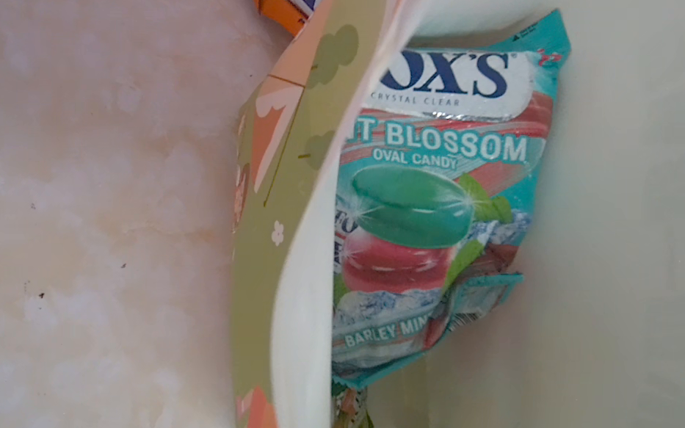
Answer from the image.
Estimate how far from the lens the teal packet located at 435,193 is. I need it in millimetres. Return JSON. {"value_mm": 205}
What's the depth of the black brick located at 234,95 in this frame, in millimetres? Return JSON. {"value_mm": null}
